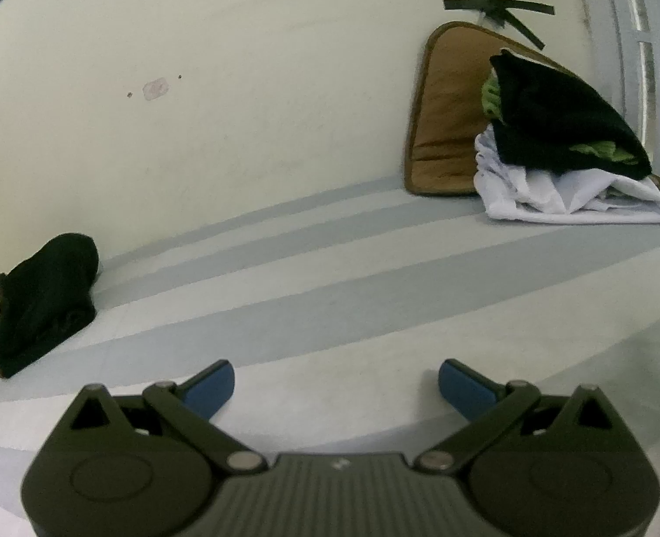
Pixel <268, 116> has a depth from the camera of 395mm.
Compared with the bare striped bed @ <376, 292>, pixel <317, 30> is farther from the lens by 116mm.
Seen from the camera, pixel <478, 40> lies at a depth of 344mm.
